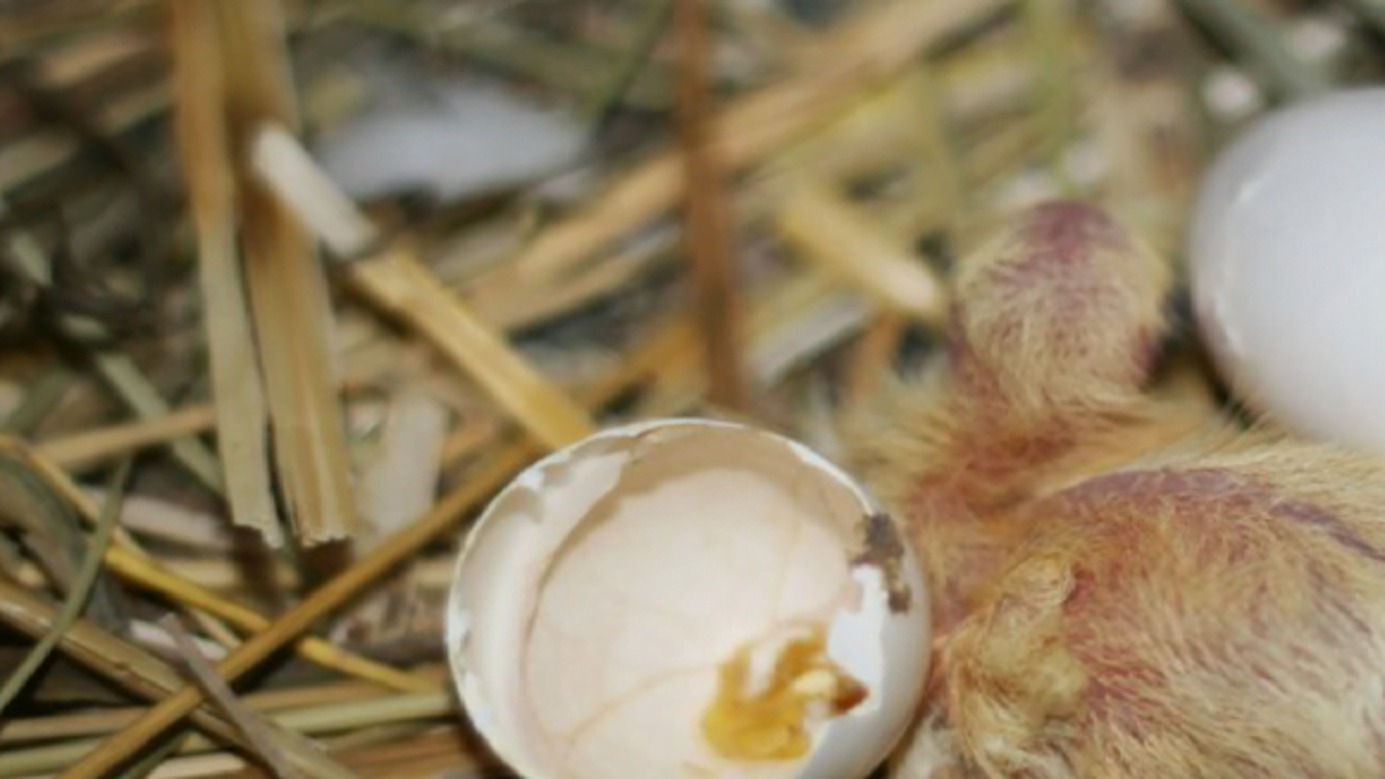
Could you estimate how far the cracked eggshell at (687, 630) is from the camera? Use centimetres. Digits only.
21.5

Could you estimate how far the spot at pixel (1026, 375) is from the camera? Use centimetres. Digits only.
22.3

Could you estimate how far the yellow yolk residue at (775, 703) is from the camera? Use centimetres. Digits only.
21.1

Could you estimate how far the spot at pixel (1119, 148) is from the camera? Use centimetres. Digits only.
25.8

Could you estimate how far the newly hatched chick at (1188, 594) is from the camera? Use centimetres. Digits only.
20.5

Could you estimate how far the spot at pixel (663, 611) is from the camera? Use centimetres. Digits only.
21.5

